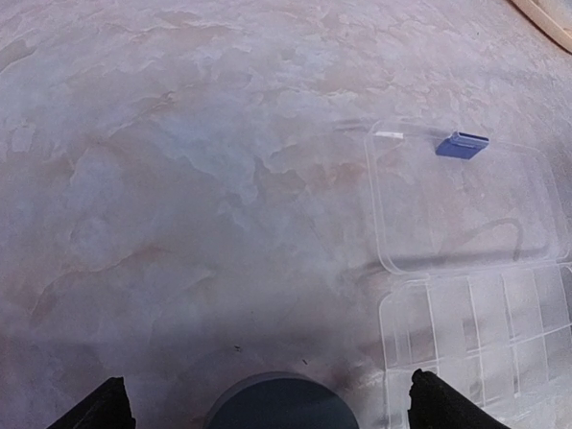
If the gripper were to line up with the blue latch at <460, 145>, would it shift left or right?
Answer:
Right
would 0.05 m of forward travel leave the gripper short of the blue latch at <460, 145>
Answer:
Yes
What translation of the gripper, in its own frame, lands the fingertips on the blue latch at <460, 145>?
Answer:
0.103 m to the right, 0.058 m up, 0.099 m forward
